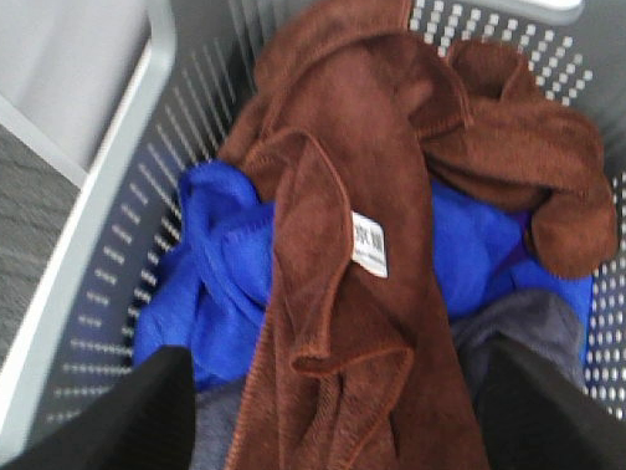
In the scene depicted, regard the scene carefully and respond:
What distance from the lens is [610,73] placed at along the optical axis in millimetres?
330

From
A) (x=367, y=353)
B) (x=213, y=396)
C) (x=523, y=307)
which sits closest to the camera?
(x=367, y=353)

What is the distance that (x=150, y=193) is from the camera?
30.3 cm

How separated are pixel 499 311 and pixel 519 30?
154mm

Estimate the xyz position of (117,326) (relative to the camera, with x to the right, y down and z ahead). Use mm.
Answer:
(-96, 45, 306)

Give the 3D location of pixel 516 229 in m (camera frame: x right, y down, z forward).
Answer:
(0.121, -0.003, 0.362)

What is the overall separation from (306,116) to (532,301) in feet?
0.53

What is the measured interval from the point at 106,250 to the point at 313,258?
92 millimetres

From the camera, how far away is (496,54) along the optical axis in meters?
0.34

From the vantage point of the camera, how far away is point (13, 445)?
236 mm

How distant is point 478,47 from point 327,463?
0.768 ft

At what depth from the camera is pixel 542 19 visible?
1.029ft

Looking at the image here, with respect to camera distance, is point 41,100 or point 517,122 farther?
point 41,100

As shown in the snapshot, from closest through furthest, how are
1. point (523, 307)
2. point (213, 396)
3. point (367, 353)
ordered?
1. point (367, 353)
2. point (213, 396)
3. point (523, 307)

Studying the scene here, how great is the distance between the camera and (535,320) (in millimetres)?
332

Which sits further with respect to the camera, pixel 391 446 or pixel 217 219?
pixel 217 219

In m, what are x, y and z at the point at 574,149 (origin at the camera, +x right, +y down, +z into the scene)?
(0.138, -0.045, 0.320)

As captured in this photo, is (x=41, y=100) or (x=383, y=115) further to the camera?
(x=41, y=100)

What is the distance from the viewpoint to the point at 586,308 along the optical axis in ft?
1.15

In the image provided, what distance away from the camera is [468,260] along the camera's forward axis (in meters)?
0.34

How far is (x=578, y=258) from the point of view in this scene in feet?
1.13

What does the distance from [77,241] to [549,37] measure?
25.8 centimetres

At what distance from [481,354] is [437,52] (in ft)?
0.54
